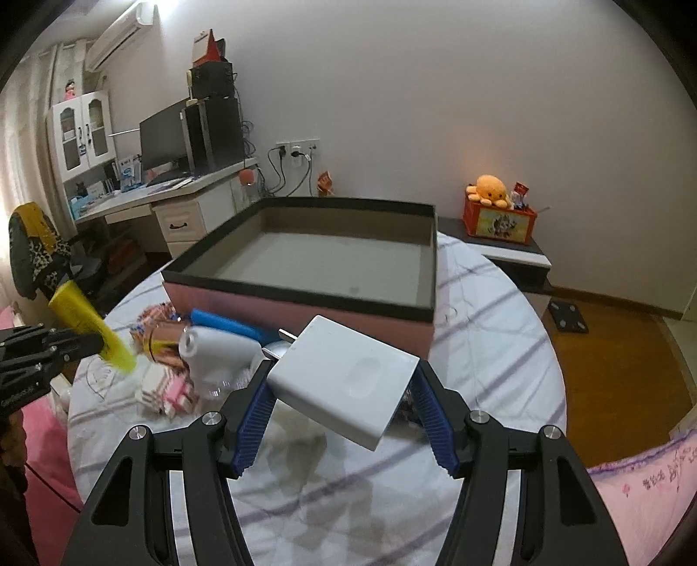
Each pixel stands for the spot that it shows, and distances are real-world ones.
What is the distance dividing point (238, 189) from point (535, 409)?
1317mm

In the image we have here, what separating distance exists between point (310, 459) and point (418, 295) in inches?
7.40

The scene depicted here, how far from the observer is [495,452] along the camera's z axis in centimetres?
5.6

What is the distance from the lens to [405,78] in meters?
0.88

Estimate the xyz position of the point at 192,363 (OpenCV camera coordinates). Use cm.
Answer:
(-10.8, 4.6, 16.6)

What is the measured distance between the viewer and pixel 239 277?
318mm

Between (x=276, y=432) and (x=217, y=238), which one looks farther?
(x=217, y=238)

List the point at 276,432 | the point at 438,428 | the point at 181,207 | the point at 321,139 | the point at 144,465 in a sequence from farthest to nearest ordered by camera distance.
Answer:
the point at 321,139 > the point at 181,207 > the point at 276,432 > the point at 438,428 > the point at 144,465

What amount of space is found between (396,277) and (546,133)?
4.260 ft

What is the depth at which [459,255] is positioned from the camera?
1.096ft

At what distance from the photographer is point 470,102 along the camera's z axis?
0.87 meters

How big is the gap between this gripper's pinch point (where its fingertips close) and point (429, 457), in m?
0.08

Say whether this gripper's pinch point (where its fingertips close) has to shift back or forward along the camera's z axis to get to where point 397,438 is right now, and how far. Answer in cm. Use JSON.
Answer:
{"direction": "forward", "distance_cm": 2.7}

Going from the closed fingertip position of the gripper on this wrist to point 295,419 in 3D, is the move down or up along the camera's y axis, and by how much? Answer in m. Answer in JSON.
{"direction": "down", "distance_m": 0.048}

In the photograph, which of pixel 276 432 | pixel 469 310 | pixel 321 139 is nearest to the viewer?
pixel 276 432

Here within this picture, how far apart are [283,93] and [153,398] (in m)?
1.39

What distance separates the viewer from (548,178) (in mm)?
951

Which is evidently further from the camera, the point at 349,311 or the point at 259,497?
the point at 349,311

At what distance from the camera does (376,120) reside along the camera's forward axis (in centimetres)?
103.6

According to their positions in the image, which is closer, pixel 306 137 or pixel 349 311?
pixel 349 311

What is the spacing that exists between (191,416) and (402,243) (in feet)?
1.06

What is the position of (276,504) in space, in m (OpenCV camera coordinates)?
(-0.040, 0.123, 0.122)

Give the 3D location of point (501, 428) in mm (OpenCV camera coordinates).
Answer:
(49, 40, 65)

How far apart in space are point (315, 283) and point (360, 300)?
122 mm

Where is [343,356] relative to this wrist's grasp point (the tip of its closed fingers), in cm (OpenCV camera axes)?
(-0.1, -1.4, -2.8)

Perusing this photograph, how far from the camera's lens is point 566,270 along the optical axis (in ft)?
3.92

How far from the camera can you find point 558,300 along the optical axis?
124.5 centimetres
